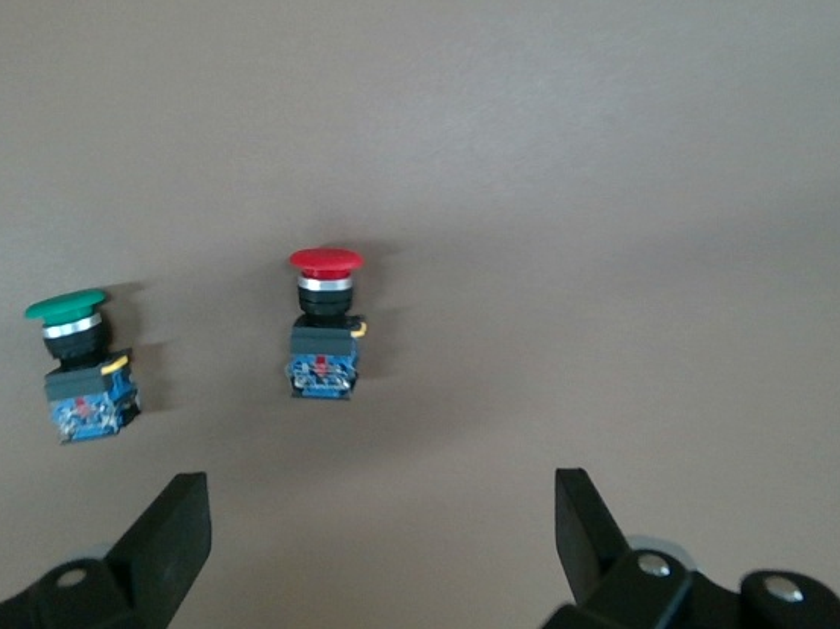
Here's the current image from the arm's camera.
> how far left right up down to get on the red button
3.8cm left, 4.5cm up.
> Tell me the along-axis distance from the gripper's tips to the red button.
About 14.8cm.
